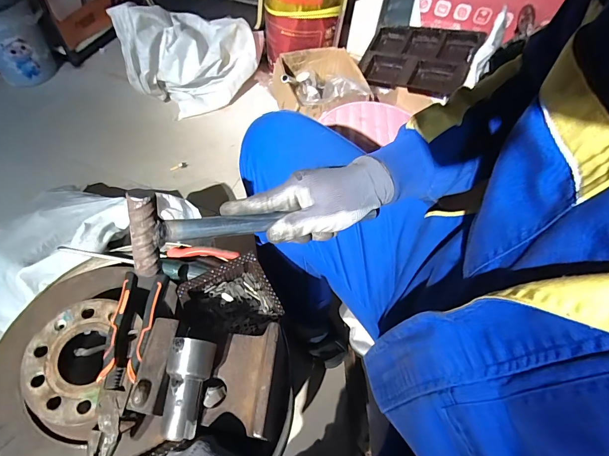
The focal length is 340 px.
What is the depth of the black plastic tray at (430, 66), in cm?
108.9
